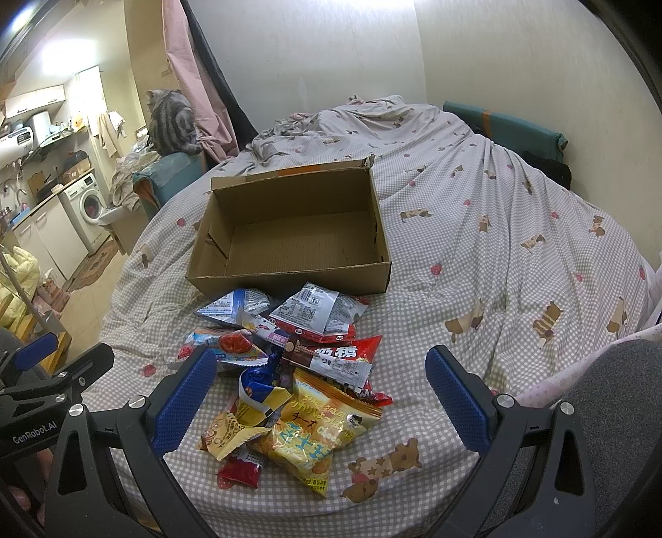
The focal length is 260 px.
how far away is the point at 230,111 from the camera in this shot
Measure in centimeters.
112.5 cm from the camera.
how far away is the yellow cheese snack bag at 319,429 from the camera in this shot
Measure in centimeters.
18.0 cm from the camera.
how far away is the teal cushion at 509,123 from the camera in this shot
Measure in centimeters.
77.7 cm from the camera.
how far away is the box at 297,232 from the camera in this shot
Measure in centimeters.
46.0 cm from the camera.
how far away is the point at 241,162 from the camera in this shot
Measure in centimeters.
98.3 cm from the camera.
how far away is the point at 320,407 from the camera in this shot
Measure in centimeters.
19.7 cm from the camera.
